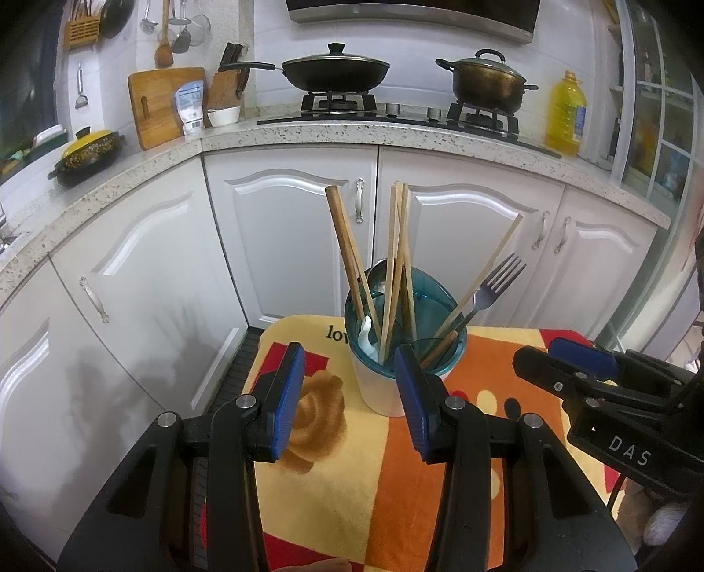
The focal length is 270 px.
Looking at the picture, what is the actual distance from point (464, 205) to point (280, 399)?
1.927 ft

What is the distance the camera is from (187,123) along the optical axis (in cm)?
67.4

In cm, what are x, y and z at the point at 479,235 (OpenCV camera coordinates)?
(31.2, -12.5, 58.4)

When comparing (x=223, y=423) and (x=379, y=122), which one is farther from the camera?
(x=379, y=122)

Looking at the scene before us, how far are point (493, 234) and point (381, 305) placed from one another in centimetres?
45.4

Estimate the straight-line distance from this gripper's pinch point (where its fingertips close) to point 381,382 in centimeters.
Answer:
11.7

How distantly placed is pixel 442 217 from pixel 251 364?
78.3 centimetres

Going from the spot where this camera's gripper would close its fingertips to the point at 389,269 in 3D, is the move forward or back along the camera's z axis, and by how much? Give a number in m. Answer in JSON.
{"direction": "forward", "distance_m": 0.131}

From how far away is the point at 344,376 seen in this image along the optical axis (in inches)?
13.59

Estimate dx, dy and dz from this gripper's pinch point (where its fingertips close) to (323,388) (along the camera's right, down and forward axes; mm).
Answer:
(-31, 95, 201)

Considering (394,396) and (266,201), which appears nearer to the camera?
(394,396)

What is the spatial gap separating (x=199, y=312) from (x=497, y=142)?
0.857 metres

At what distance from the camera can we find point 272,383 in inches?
3.69

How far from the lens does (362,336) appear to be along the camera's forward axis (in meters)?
0.251

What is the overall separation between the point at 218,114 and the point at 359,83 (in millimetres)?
454

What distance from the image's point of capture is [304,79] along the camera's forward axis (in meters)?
0.589

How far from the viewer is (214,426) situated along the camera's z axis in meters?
0.063

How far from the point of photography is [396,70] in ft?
2.577

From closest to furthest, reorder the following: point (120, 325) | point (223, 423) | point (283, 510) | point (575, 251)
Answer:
1. point (223, 423)
2. point (283, 510)
3. point (120, 325)
4. point (575, 251)

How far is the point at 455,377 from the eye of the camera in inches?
13.26

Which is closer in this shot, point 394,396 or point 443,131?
point 394,396

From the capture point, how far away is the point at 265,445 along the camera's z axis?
6.3 centimetres

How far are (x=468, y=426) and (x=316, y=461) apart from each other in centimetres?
25.4

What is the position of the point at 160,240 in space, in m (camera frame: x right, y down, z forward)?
(-0.426, -0.109, 0.503)

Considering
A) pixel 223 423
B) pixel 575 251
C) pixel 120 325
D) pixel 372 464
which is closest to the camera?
pixel 223 423

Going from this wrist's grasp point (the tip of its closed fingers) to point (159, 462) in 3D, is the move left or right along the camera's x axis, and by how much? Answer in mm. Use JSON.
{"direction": "left", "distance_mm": 49}

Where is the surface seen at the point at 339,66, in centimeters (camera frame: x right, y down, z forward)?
(-2.4, -57.9, 53.3)
